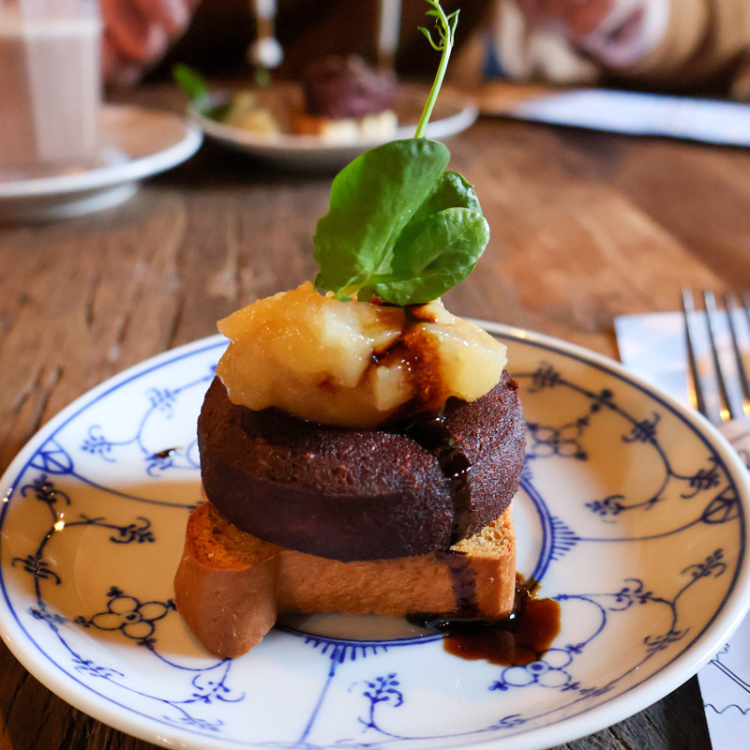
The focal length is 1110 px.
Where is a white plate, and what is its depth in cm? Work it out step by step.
Position in the image: (337, 155)
Opposite edges: (207, 135), (474, 118)
Size in the image = sqrt((474 - 207)^2 + (135 - 118)^2) = 268 px
Physical size: about 14.0 cm
Depth = focal length * physical size / size in the image = 1110 * 14.0 / 268 = 58.0 cm
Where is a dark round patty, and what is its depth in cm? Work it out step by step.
Position in the image: (361, 476)
Opposite edges: (203, 476), (518, 476)
Size in the image = 518 - 203 = 315 px
Physical size: about 7.3 cm
Depth = focal length * physical size / size in the image = 1110 * 7.3 / 315 = 25.7 cm
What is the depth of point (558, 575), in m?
0.281
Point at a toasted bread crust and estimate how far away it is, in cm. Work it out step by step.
Position in the image: (309, 584)
Opposite edges: (174, 587), (515, 573)
Size in the image = sqrt((515 - 174)^2 + (587 - 573)^2) = 341 px
Physical size: about 8.2 cm
Depth = focal length * physical size / size in the image = 1110 * 8.2 / 341 = 26.7 cm
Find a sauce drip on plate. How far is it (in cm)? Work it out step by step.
Position in the image: (501, 634)
Opposite edges: (409, 621), (559, 622)
Size in the image = sqrt((559 - 409)^2 + (622 - 621)^2) = 150 px
Physical size: about 3.6 cm
Depth = focal length * physical size / size in the image = 1110 * 3.6 / 150 = 26.6 cm
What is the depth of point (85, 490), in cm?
29.6
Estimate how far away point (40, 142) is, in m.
0.527
